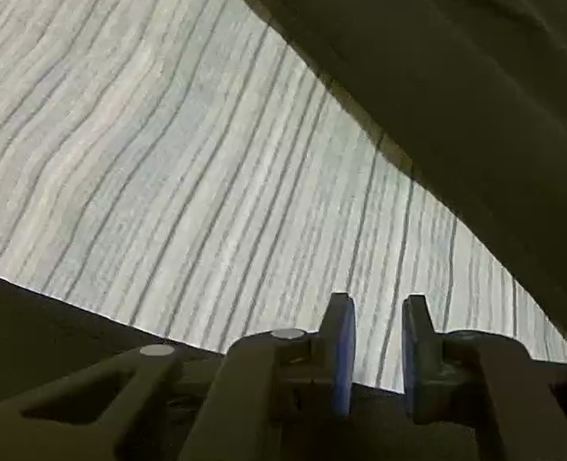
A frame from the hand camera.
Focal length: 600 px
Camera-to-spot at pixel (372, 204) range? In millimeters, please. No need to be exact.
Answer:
Looks like 264 mm.
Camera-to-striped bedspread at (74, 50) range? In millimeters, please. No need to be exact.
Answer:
Looks like 271 mm.
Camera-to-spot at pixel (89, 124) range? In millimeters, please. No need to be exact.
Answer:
Looks like 256 mm.
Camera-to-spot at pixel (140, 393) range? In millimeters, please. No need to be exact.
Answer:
Looks like 88 mm.
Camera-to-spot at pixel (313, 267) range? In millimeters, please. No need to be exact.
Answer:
Looks like 242 mm.
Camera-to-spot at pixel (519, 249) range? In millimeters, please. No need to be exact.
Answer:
Looks like 261 mm.
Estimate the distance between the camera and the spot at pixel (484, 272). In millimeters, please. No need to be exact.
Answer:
256 mm or so.
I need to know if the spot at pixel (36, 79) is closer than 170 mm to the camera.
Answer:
No.
